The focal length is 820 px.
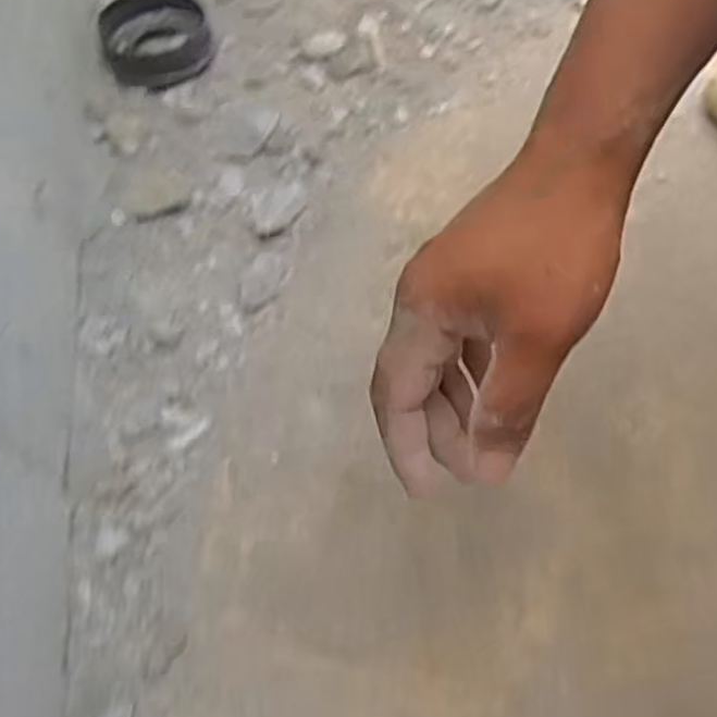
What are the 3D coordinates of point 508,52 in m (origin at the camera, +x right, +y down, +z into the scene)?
(0.122, -0.246, 0.638)

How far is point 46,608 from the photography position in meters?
0.452

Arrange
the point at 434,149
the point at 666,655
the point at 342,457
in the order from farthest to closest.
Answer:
1. the point at 434,149
2. the point at 342,457
3. the point at 666,655

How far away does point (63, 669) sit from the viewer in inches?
17.44

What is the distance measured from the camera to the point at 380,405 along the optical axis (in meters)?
0.303

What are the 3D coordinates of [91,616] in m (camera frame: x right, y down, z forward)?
(-0.137, 0.135, 0.457)

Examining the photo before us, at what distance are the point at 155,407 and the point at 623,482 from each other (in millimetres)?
282

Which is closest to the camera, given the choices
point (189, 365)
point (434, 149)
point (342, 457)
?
point (342, 457)

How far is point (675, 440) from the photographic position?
0.471m

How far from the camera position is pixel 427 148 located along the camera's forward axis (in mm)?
598

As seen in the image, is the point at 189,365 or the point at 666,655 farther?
the point at 189,365

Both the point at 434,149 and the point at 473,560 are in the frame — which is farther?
the point at 434,149

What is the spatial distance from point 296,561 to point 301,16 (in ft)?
1.504

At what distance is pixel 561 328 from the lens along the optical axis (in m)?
0.265

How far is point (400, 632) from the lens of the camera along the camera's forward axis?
435 mm

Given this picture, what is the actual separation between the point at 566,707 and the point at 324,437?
19.5cm

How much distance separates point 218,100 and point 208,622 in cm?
38.6

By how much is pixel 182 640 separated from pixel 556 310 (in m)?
0.289

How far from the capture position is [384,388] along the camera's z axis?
0.988ft

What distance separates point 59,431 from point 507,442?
0.301 m

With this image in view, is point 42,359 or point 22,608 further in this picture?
point 42,359

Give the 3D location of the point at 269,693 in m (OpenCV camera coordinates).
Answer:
(-0.043, 0.168, 0.429)

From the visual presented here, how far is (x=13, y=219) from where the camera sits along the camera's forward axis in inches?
18.24
